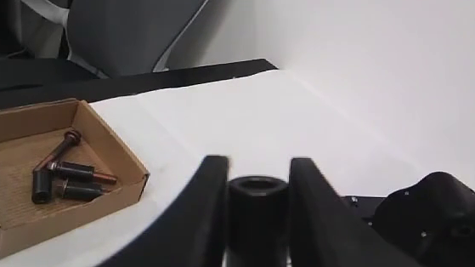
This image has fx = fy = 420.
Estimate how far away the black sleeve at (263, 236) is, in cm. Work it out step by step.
Real size: about 1.5 cm
Endpoints: (228, 235), (287, 237)
Size in the image = sqrt((287 - 228)^2 + (237 - 235)^2) = 59 px
Distance from the camera = focal length * real size / size in the image = 420 * 1.5 / 59 = 10.7 cm
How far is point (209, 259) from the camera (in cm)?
8.2
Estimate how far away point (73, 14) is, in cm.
122.9
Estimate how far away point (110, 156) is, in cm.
50.0
